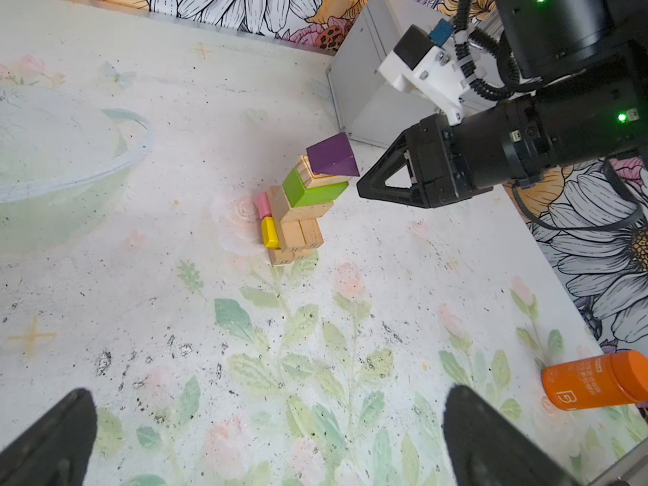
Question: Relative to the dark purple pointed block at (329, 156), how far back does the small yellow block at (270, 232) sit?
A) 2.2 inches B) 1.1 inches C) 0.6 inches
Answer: A

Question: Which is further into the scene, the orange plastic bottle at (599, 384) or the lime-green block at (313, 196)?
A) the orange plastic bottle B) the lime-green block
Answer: A

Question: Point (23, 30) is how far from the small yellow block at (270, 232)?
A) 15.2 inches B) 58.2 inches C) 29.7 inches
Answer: A

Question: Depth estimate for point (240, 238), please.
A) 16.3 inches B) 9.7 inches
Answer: A

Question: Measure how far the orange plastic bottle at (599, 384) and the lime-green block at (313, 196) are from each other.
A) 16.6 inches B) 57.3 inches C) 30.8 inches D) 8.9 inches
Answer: A

